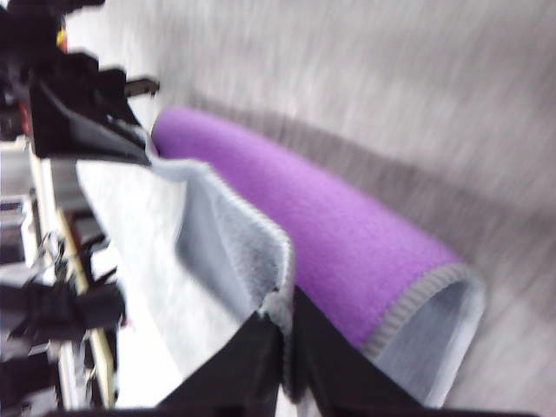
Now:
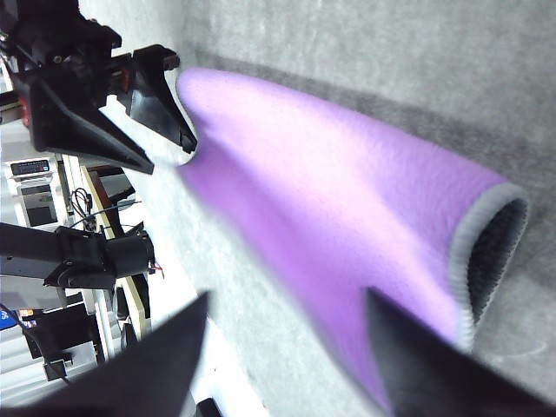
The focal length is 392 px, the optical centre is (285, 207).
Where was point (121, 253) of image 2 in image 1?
[91, 307]
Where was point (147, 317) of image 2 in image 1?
[114, 370]
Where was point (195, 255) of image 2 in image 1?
[168, 315]
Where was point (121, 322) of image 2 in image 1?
[87, 373]
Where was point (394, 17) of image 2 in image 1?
[357, 135]
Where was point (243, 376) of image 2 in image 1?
out of view
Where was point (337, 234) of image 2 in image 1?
hidden
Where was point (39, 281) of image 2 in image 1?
[4, 334]
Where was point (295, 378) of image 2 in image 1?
out of view
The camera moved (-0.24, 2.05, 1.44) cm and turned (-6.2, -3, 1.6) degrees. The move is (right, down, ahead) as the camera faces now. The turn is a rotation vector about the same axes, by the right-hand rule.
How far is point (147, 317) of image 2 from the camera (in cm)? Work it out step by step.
Same point in image 1: (114, 370)
Lens distortion: small
Without the rotation = (114, 370) rotated by (6.2, 3, -1.6) degrees = (148, 324)
Parallax in y = 324 - 317 = 7 px, too small to triangulate
Depth ≈ 96.8 cm
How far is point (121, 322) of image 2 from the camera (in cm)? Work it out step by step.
Same point in image 1: (87, 373)
Lens distortion: small
Without the rotation = (87, 373) rotated by (6.2, 3, -1.6) degrees = (123, 327)
Parallax in y = 327 - 322 = 5 px, too small to triangulate
Depth ≈ 112.5 cm
